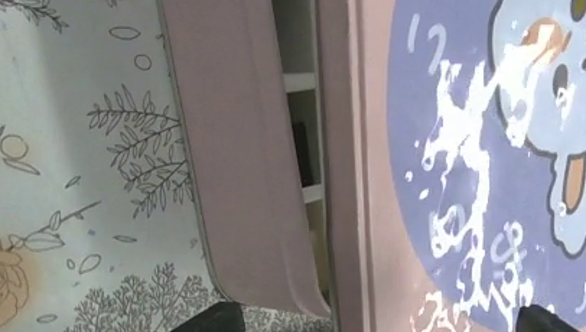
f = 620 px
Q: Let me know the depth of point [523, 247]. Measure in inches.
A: Around 7.2 inches.
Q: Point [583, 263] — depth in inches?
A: Around 7.8 inches.
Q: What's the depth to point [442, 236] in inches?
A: Around 6.5 inches.
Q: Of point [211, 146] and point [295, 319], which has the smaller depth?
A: Point [211, 146].
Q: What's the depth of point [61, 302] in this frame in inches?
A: Around 8.4 inches.
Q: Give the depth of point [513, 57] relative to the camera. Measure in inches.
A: Around 6.8 inches.
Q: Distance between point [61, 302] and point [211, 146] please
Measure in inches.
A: Around 2.9 inches.
